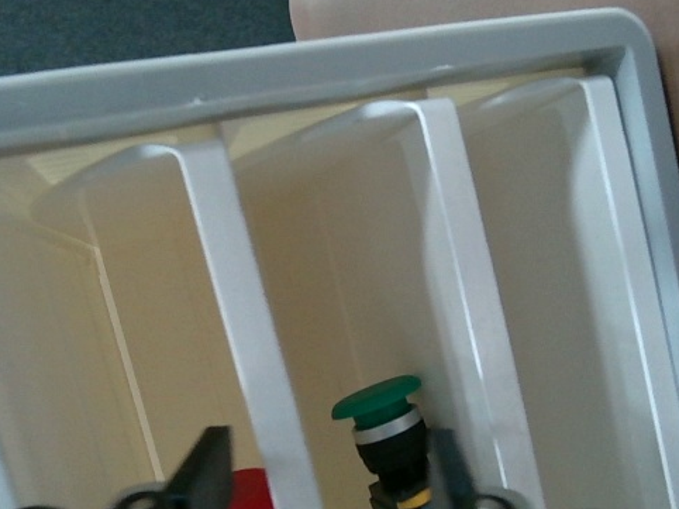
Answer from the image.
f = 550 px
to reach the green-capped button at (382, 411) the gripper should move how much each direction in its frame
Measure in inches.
right: 0.7; up: 0.1; forward: 1.8

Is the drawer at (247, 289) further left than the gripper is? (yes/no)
Yes

